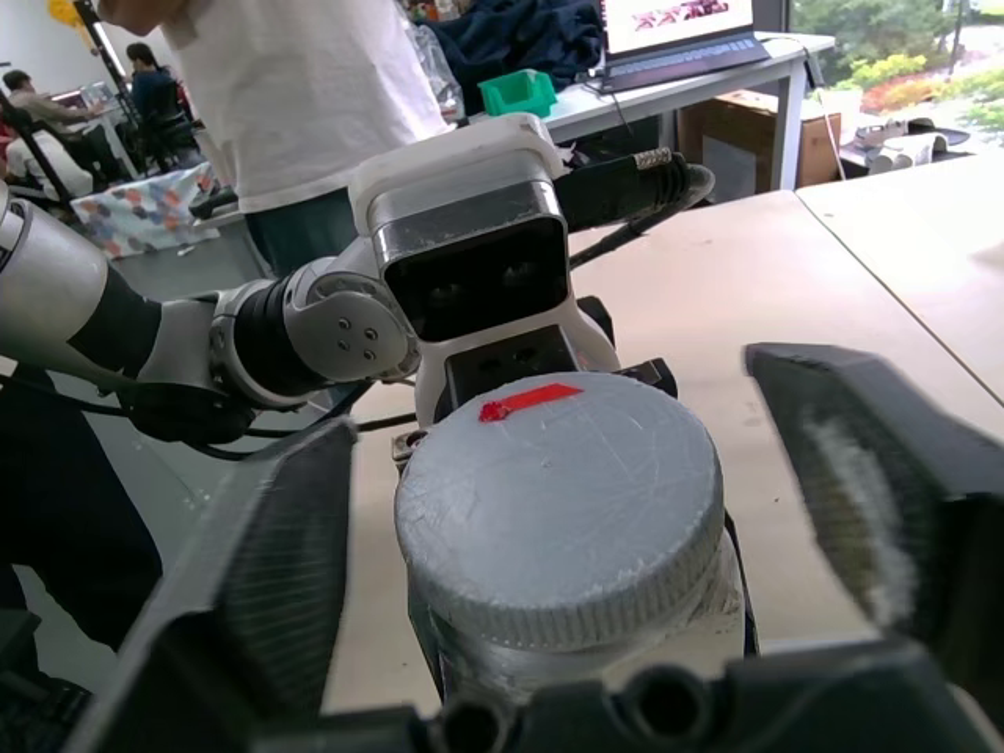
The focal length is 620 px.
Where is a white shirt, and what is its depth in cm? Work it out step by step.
Pixel: (308, 87)
Endpoints: (203, 120), (407, 35)
Size in the image = sqrt((407 - 203)^2 + (120 - 35)^2) = 221 px
True size ≈ 34.1 cm
Depth = focal length * true size / size in the image = 620 * 34.1 / 221 = 95.7 cm
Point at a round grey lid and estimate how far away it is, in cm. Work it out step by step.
Pixel: (559, 524)
Endpoints: (396, 522), (721, 501)
Size in the image = sqrt((721 - 396)^2 + (522 - 501)^2) = 326 px
True size ≈ 4.5 cm
Depth = focal length * true size / size in the image = 620 * 4.5 / 326 = 8.6 cm
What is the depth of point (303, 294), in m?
0.27
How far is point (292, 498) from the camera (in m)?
0.08
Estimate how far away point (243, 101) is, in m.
0.92
